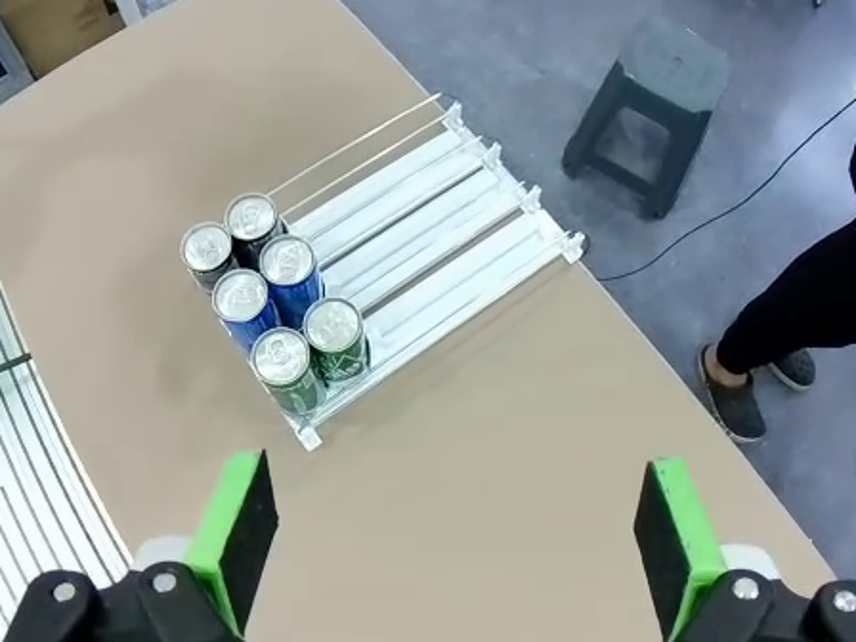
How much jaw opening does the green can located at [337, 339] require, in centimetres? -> around 4.9 cm
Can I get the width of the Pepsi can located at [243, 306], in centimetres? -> around 5.2 cm
